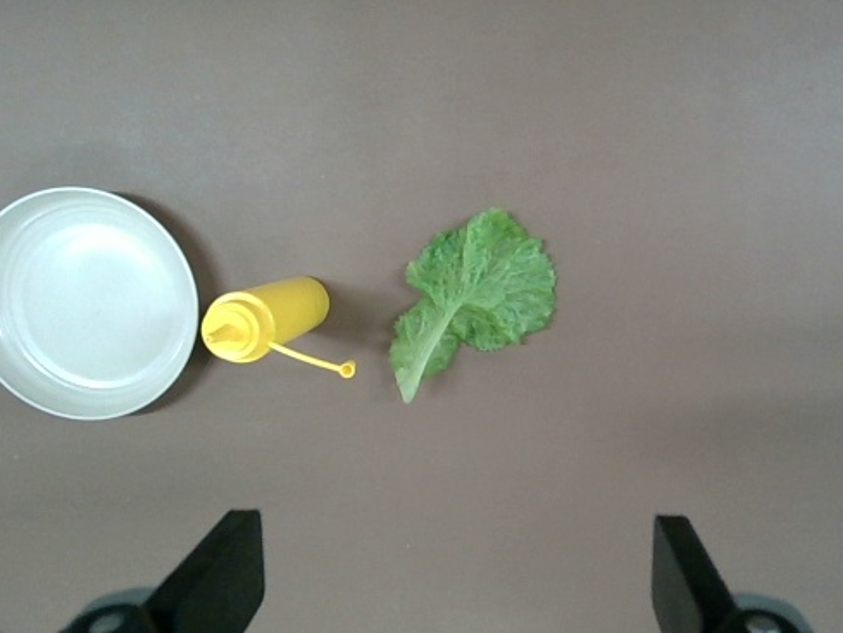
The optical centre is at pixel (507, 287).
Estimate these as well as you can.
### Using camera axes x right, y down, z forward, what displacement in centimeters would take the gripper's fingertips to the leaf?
(-0.7, -6.9, 39.4)

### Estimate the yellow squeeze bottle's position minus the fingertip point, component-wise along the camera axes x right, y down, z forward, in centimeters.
(-15.7, -3.6, 26.8)

